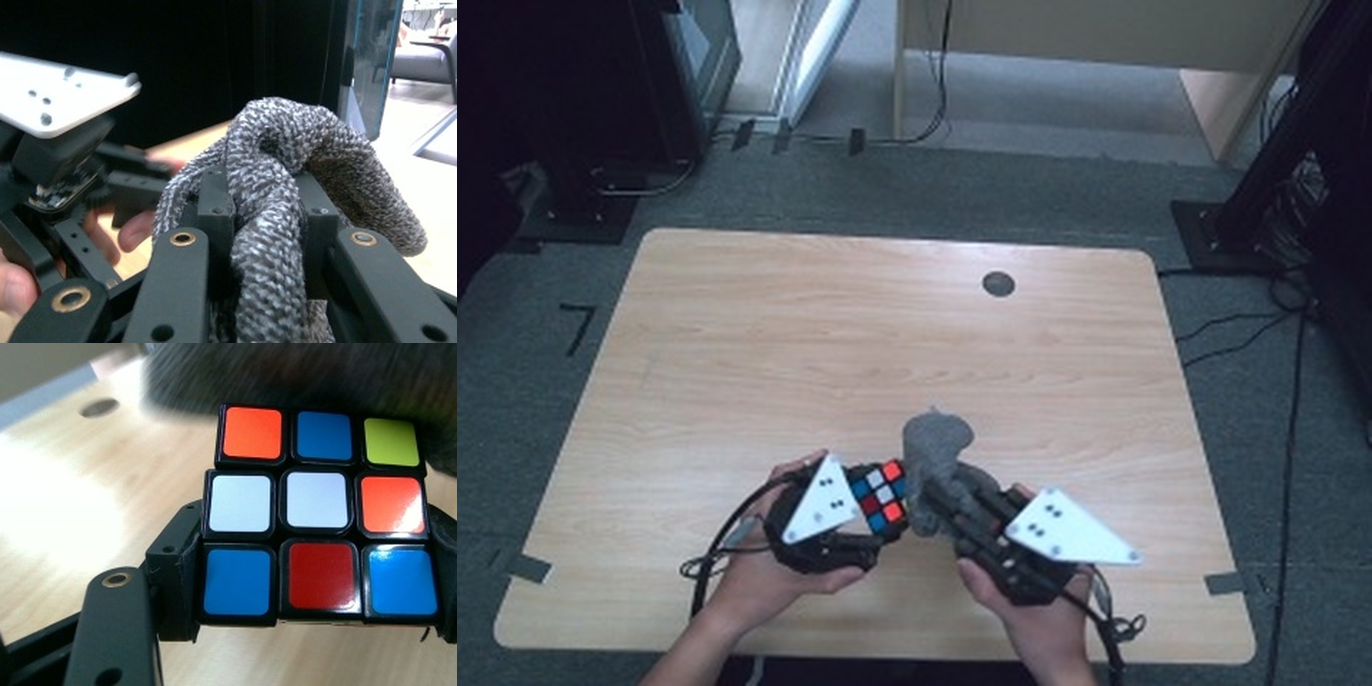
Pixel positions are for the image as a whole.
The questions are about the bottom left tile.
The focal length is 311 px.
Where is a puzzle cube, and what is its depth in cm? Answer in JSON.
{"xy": [317, 515], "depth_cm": 8.3}
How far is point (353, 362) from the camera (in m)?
0.099
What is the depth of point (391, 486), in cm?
8.6
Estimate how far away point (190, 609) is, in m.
0.075
